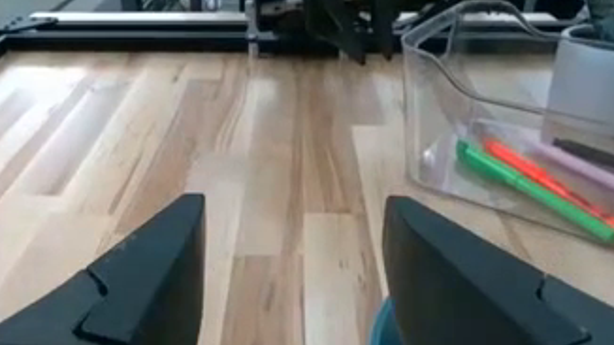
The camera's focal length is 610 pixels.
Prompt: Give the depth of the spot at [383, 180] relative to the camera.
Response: ~18.8 in.

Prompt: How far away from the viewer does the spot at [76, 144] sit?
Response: ~20.3 in.

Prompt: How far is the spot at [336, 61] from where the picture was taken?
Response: ~28.1 in.

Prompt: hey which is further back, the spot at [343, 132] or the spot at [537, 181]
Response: The spot at [343, 132].

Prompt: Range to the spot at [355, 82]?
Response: ~25.9 in.

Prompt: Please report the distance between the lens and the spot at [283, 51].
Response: ~28.9 in.

